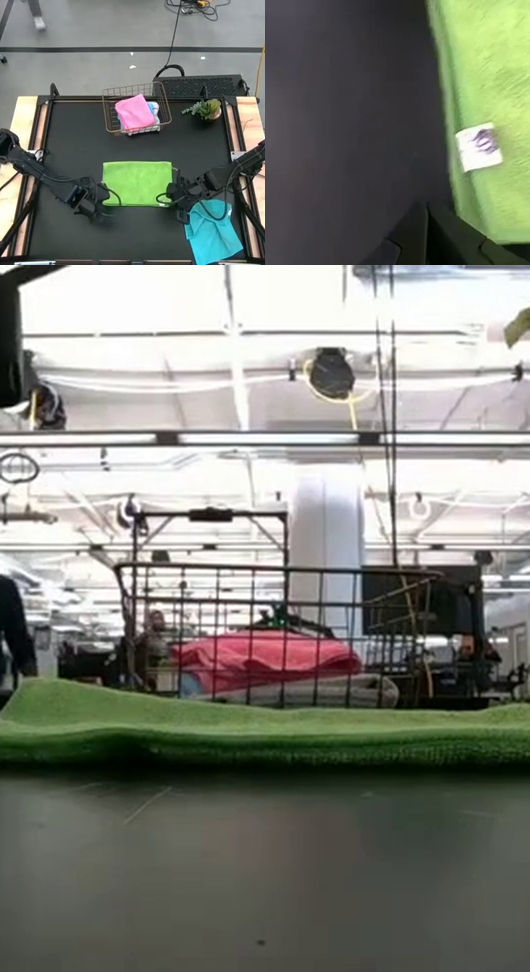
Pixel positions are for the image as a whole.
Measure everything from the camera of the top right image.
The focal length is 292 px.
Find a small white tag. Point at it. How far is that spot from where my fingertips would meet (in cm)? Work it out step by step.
Where the fingertips would meet: at (424, 212), depth: about 10.9 cm
Small white tag: at (478, 147), depth: about 15.7 cm
Forward = object depth - fingertip depth = 15.7 - 10.9 = 4.8 cm
Right of the fingertips: about 3.4 cm
Down from the fingertips: about -2.7 cm
Straight-line distance = sqrt(forward^2 + right^2 + down^2) = sqrt(4.8^2 + 3.4^2 + (-2.7)^2) = 6.5 cm
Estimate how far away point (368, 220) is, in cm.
17.8
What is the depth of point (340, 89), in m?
0.19
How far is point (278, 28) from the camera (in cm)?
21.7
